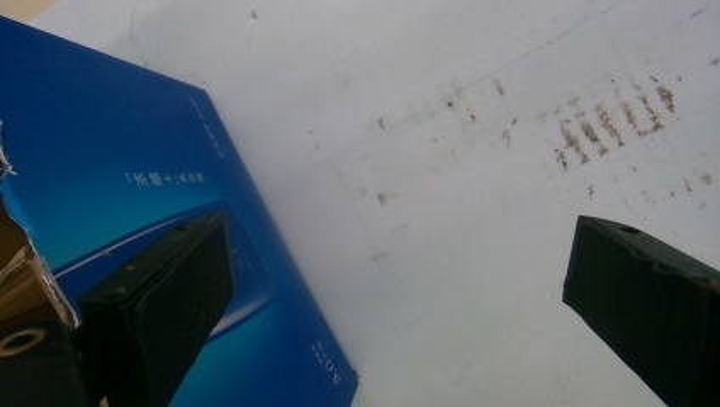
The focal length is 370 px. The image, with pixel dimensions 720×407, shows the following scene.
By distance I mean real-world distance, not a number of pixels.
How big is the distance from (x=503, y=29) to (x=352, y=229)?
0.163 meters

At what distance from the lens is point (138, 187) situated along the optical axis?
0.163 metres

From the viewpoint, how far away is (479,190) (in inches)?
9.59

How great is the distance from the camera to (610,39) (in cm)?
21.9

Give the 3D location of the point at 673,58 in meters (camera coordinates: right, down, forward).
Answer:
(0.183, -0.085, 0.214)

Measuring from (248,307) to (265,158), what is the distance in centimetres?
11.4

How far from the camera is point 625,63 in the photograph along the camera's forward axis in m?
0.219

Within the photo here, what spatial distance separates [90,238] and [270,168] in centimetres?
14.6

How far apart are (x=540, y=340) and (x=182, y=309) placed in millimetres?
246

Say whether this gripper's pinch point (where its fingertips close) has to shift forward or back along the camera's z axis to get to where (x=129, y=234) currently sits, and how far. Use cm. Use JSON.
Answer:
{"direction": "forward", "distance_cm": 3.4}

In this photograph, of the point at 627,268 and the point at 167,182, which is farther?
the point at 167,182

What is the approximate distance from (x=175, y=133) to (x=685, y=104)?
298 millimetres

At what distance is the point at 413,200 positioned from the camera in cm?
25.3

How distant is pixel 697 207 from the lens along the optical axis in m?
0.222

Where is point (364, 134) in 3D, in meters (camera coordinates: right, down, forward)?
(0.002, -0.048, 0.253)

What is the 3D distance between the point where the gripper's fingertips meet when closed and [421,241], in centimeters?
14.6

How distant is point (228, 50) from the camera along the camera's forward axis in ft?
0.864

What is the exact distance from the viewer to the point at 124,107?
180 millimetres

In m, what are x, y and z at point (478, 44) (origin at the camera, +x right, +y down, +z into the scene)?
(0.075, -0.101, 0.233)

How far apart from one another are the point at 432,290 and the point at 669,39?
20.9 cm

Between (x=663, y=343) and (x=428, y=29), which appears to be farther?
(x=428, y=29)

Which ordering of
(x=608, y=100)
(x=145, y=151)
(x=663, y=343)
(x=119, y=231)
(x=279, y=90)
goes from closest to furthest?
(x=663, y=343) → (x=119, y=231) → (x=145, y=151) → (x=608, y=100) → (x=279, y=90)

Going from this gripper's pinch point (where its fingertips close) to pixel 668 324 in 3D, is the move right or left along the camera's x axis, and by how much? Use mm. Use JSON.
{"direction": "right", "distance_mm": 47}

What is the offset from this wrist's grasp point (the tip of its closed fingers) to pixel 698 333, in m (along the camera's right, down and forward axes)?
(0.047, 0.014, -0.052)

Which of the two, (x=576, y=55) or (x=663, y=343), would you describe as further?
(x=576, y=55)

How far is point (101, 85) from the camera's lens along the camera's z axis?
0.562 feet

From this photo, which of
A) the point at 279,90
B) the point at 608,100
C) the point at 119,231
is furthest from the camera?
the point at 279,90
